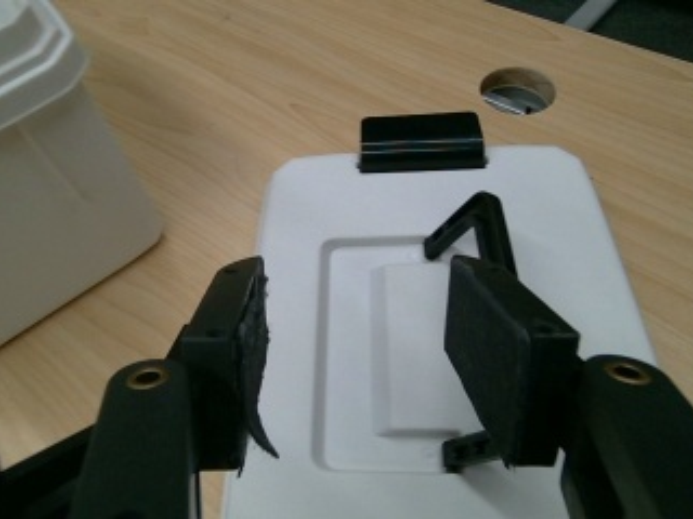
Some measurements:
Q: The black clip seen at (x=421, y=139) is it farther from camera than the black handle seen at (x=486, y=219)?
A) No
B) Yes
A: B
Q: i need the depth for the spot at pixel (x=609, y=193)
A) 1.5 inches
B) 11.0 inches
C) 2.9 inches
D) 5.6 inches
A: B
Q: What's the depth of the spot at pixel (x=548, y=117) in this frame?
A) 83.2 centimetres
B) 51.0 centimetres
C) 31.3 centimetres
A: C
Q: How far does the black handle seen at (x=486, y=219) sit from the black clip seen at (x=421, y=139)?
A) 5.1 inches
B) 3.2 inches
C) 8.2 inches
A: B
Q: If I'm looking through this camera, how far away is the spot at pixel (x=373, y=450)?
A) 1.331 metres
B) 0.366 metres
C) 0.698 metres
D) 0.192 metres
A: D
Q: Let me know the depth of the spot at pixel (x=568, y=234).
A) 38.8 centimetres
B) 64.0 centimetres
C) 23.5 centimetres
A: C
